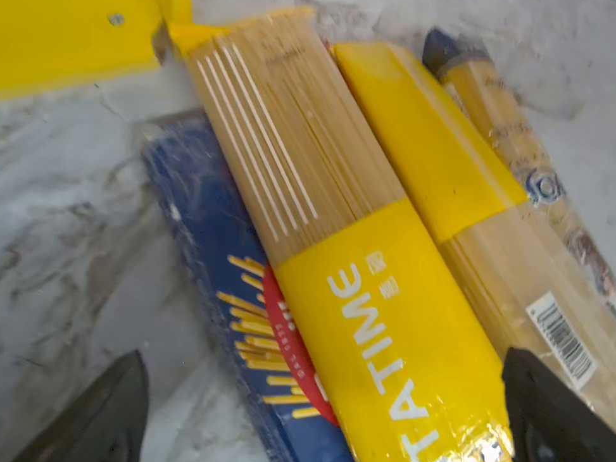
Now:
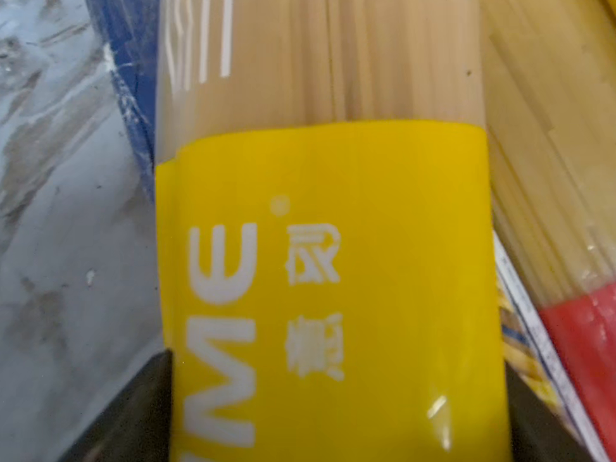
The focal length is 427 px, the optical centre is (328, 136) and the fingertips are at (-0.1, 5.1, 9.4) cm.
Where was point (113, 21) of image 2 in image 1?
[177, 193]
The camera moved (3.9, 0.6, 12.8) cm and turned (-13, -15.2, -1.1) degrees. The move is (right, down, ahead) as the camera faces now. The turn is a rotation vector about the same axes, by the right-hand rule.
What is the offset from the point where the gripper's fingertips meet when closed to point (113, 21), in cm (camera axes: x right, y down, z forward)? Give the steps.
In image 1: (177, 193)
Lens distortion: small
Corrected for the turn = (177, 193) rotated by (13, 15.2, 1.1) degrees = (297, 93)
Disparity in x = 297 − 113 = 184 px
Pixels from centre = 297 − 328 = -31 px
Depth = (focal length × move right − pixels from centre × move ahead) / disparity = (427 × 3.9 − (-31) × 12.8) / 184 = (1665.3 − (-396.8)) / 184 = 2062.1 / 184 = 11.2 cm
Right of the camera = (x − centre x) × depth / focal length = (113 − 328) × 11.2 / 427 = -5.6 cm
Down from the camera = (y − centre y) × depth / focal length = (21 − 136) × 11.2 / 427 = -3.0 cm
From the fingertips = (right, down, depth) − fingertips = (-5.6, -3.0, 11.2) − (-0.1, 5.1, 9.4) = (-5.5, -8.1, 1.8) cm
Between the fingers? no
